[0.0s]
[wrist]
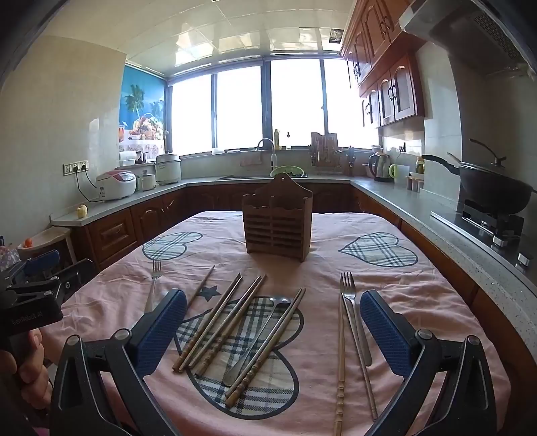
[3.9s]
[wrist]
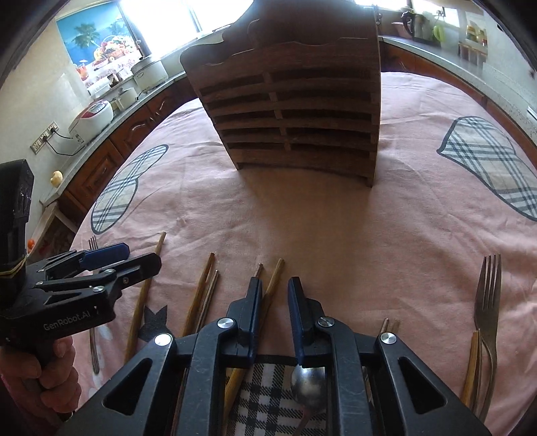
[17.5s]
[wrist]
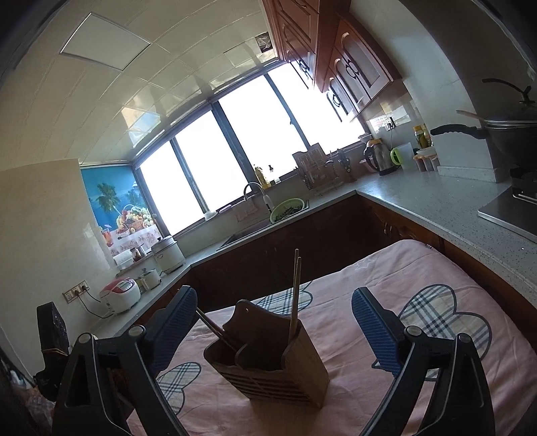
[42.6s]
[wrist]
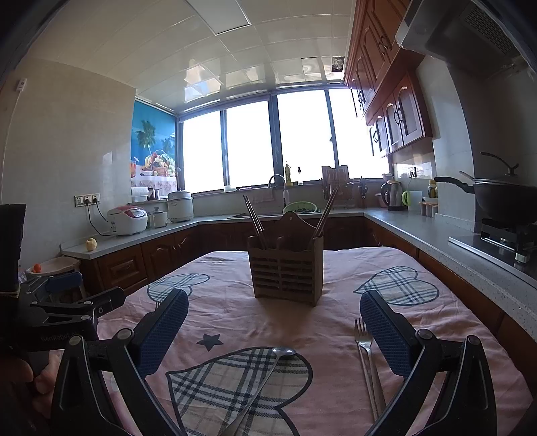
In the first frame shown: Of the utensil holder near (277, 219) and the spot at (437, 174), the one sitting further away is the spot at (437, 174).
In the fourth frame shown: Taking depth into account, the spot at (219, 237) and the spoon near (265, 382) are 170.3 cm apart.
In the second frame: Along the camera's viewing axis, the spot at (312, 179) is 17.5 cm out.
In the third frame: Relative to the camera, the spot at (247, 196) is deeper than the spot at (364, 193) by 100.8 cm.
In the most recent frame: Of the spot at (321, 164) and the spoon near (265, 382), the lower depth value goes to the spoon near (265, 382).
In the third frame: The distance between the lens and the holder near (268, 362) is 24.4 cm.
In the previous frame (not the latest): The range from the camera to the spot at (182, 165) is 223.3 cm.
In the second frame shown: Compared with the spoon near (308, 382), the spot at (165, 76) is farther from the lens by 112.0 cm.
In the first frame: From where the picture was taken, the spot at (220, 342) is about 23.3 cm away.
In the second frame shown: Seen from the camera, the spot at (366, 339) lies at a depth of 7.2 cm.
